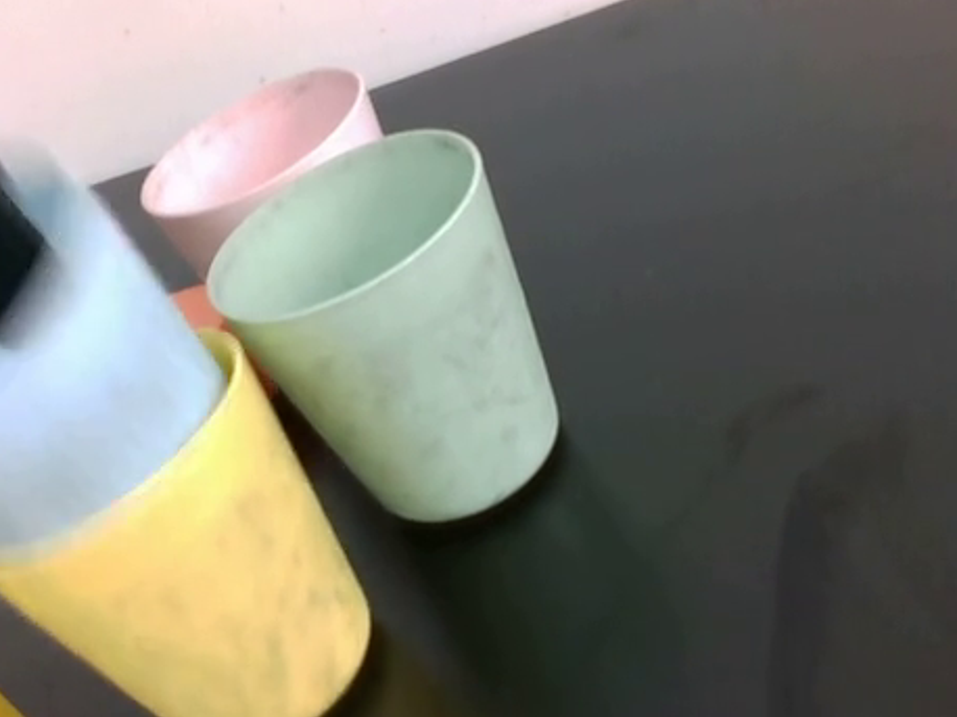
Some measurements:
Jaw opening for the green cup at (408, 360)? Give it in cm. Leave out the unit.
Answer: 6.6
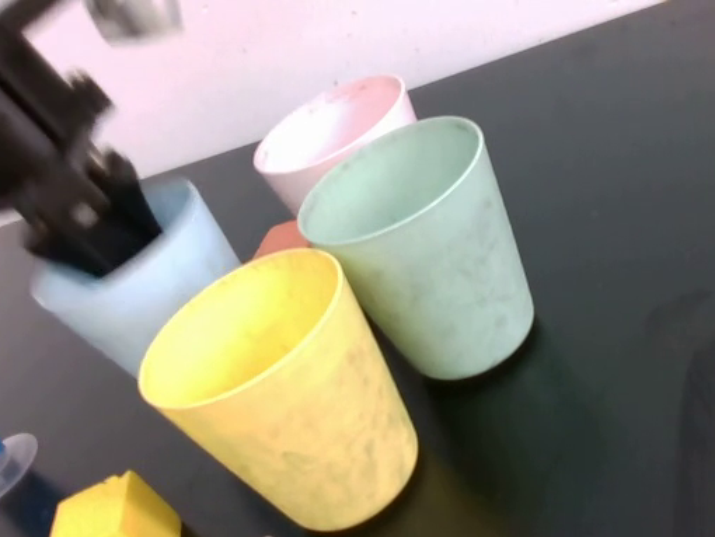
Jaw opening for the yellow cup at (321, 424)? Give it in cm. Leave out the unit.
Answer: 6.8
